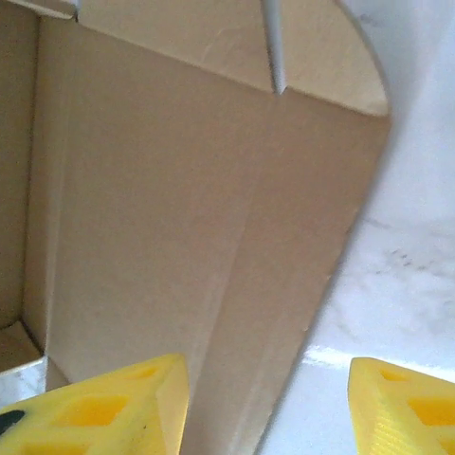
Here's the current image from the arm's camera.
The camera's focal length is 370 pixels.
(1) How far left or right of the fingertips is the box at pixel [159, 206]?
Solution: 6.1 centimetres to the left
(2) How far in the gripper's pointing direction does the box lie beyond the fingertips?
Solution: 12.2 centimetres
